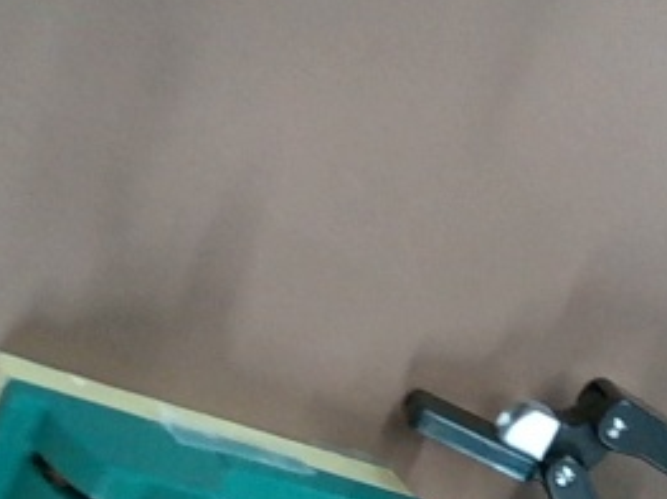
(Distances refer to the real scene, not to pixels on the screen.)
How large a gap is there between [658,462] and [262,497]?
107 millimetres

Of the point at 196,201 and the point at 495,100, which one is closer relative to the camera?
the point at 196,201

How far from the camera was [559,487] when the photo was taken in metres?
0.26

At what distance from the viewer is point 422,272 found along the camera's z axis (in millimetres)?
276

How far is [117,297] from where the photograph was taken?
0.24 metres

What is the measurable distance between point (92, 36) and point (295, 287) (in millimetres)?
82

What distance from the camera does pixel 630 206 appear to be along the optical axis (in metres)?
0.30

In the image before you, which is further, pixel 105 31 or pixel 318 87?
pixel 318 87

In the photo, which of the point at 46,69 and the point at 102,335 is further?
the point at 102,335

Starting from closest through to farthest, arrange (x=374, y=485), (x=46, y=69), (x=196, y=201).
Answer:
1. (x=46, y=69)
2. (x=196, y=201)
3. (x=374, y=485)

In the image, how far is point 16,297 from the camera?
0.768ft

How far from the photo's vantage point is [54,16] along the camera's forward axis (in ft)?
0.72

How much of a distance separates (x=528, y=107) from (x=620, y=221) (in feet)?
0.17

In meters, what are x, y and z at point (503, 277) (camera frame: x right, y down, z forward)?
(0.050, 0.008, 0.288)

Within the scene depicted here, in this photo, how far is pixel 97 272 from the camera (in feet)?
0.79

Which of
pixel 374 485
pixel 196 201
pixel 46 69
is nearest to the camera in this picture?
pixel 46 69

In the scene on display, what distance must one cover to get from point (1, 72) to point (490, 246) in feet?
0.46

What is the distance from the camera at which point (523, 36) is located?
0.27 meters

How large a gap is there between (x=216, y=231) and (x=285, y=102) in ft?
0.12

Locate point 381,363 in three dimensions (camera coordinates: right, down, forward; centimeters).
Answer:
(1.4, 3.2, 27.9)

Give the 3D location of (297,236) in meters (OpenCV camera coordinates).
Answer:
(-0.009, -0.003, 0.258)

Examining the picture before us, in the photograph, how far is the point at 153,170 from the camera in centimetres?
23.8

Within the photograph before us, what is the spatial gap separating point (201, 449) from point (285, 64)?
0.313ft
